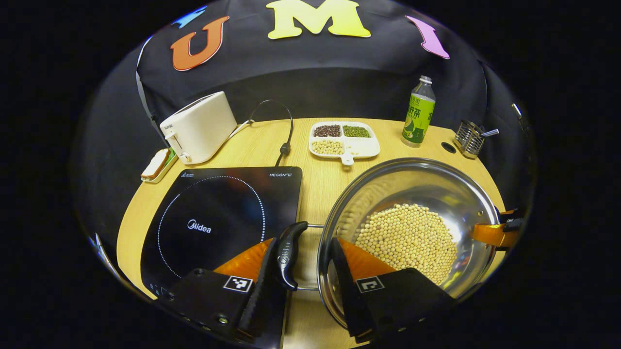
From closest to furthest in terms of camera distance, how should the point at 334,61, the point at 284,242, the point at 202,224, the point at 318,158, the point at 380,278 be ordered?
1. the point at 380,278
2. the point at 284,242
3. the point at 202,224
4. the point at 318,158
5. the point at 334,61

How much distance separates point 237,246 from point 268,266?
70mm

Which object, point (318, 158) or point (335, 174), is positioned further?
point (318, 158)

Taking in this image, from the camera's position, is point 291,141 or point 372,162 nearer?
point 372,162

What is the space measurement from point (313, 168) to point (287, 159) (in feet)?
0.209

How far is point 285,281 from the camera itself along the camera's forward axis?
10.1 centimetres

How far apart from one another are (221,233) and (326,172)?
200 mm

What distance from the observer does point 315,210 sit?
0.729 feet

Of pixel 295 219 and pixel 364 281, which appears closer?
pixel 364 281

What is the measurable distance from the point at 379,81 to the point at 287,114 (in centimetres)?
34.4

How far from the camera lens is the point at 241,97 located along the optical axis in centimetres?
44.3

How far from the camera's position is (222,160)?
33.2 cm

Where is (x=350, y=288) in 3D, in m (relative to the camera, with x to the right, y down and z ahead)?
(0.024, 0.072, 0.064)

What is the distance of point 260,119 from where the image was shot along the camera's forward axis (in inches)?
20.28

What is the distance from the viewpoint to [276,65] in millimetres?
358

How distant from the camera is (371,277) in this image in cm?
7.3

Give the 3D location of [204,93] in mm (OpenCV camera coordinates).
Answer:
(-401, -366, 404)

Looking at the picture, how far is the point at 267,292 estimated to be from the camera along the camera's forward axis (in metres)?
0.069

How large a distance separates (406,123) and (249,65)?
50.3 centimetres

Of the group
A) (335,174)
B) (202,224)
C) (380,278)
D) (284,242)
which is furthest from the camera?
(335,174)

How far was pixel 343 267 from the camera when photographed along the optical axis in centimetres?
8.9

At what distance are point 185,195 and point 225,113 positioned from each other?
0.997 feet

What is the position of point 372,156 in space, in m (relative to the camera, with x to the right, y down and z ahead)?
(0.126, -0.047, 0.287)
